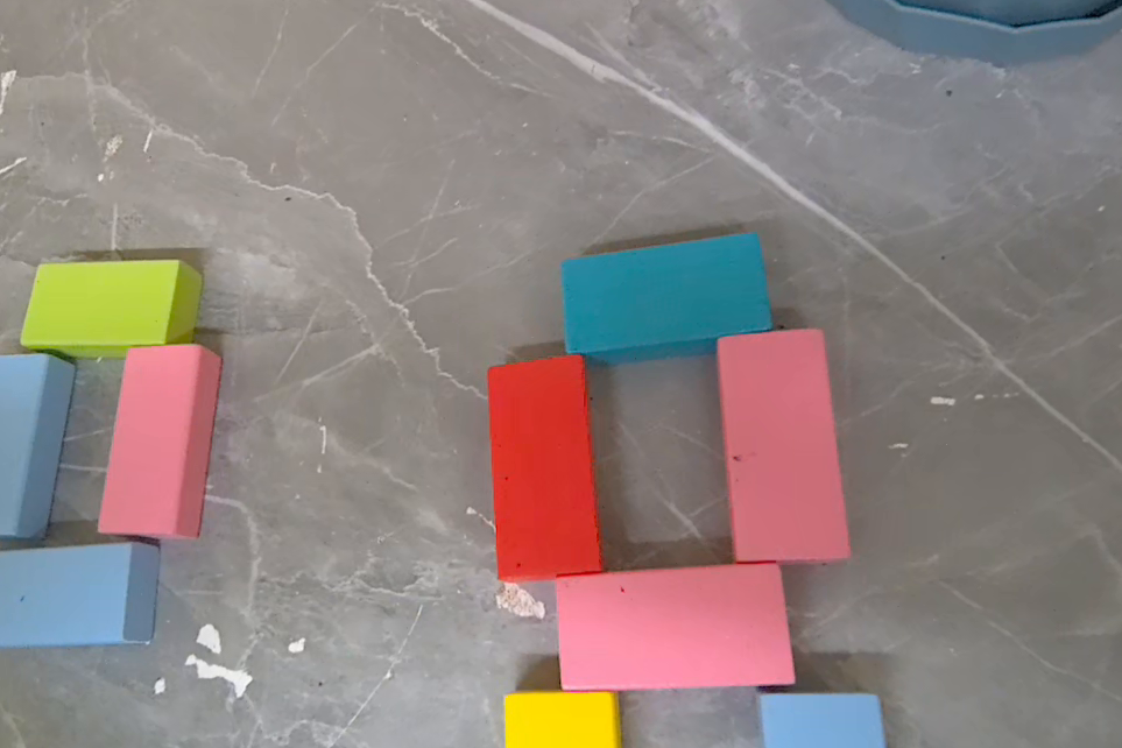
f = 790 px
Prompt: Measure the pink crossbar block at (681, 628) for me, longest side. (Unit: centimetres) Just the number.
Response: 5.9

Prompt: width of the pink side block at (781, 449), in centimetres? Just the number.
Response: 2.9

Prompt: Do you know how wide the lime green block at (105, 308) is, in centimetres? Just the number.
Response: 3.3

